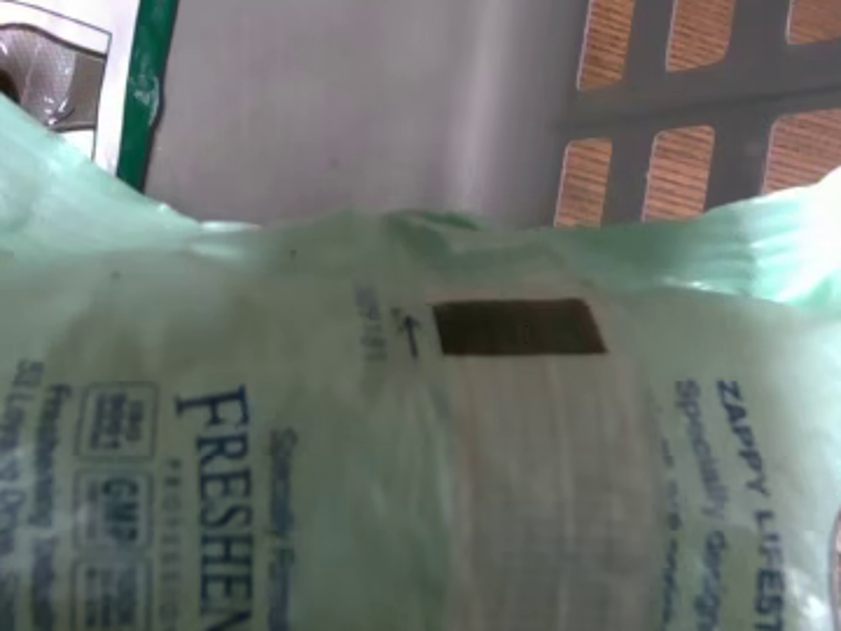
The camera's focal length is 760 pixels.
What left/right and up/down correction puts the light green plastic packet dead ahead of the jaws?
Needs 0.1 cm right and 3.6 cm up to point at the light green plastic packet.
